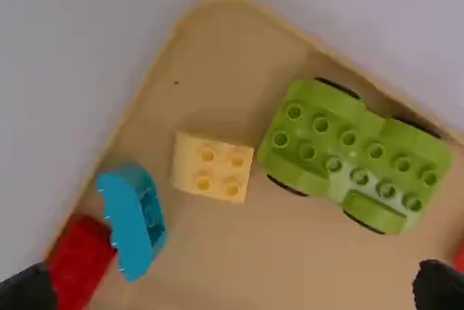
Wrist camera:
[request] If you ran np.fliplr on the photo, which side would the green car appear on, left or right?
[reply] left
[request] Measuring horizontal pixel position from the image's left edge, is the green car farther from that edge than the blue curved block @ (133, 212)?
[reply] yes
